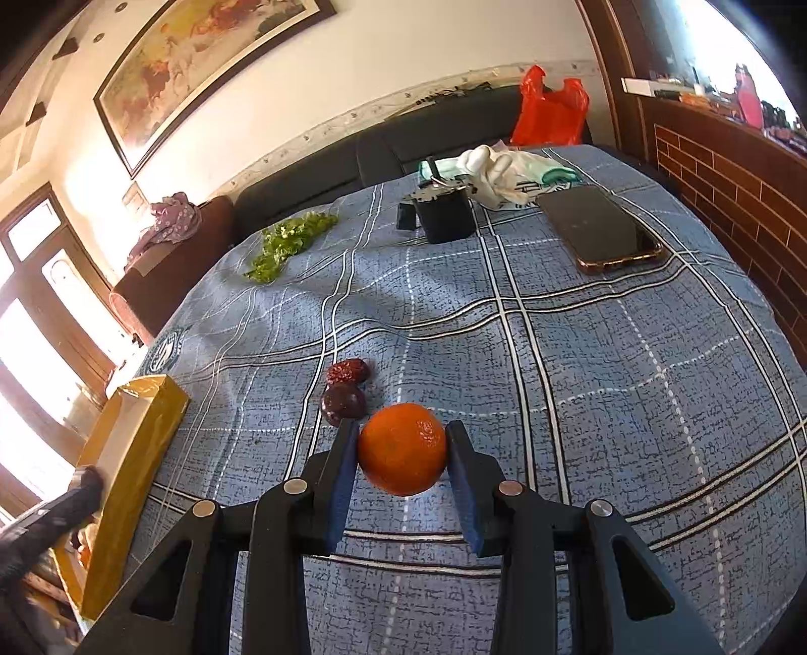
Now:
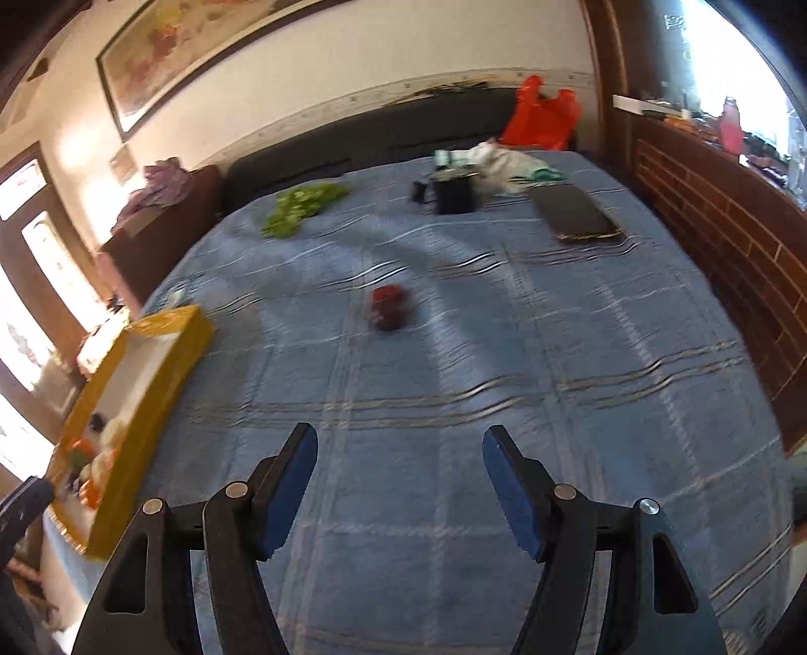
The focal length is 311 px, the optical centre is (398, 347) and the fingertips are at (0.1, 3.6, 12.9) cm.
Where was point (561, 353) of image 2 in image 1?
[575, 471]
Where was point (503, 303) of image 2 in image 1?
[496, 383]
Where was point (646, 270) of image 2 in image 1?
[703, 310]
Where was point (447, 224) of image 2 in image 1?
[434, 258]
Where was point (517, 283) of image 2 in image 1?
[521, 347]
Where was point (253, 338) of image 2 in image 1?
[216, 417]
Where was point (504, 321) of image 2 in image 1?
[496, 415]
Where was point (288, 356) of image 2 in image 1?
[245, 446]
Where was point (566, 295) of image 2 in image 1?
[589, 364]
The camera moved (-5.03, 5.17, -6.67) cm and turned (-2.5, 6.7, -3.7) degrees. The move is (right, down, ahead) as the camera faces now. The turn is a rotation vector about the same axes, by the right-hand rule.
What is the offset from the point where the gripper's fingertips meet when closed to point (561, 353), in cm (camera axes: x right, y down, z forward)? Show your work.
Match in image 1: (575, 471)
Lens distortion: too large to triangulate
Depth ≈ 19.2 cm
Right of the camera ≈ 11.2 cm
Down from the camera ≈ 0.4 cm
Offset = (right, down, depth) - fingertips = (11.2, 0.4, 19.2) - (0.1, 3.6, 12.9) = (11.1, -3.2, 6.3) cm
Between the fingers? no
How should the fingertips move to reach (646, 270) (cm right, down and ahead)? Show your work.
Match in image 1: (703, 310)
Lens distortion: too large to triangulate
Depth ≈ 20.7 cm
Right of the camera ≈ 22.4 cm
Down from the camera ≈ -7.0 cm
Offset = (right, down, depth) - fingertips = (22.4, -7.0, 20.7) - (0.1, 3.6, 12.9) = (22.3, -10.6, 7.8) cm
Between the fingers? no
